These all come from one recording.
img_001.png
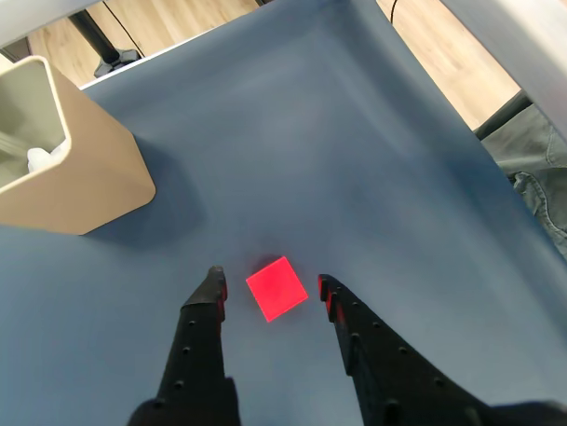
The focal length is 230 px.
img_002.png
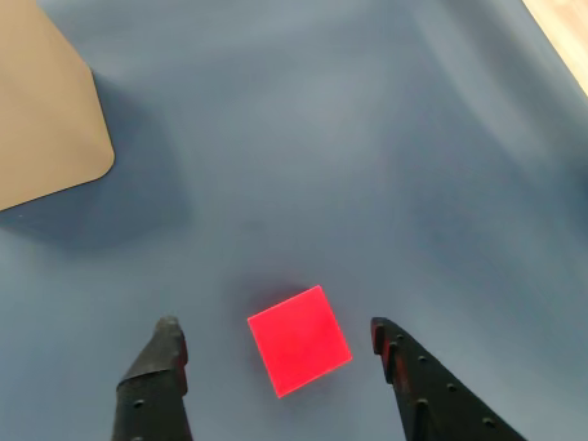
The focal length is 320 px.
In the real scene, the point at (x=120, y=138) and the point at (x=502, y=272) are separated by 0.25 meters, point to point.
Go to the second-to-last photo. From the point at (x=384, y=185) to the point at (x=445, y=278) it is 0.09 meters.
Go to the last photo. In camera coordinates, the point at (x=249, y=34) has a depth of 0.23 meters.
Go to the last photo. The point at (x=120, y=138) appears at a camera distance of 0.21 meters.
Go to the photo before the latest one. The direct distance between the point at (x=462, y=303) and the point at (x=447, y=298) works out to 0.01 meters.
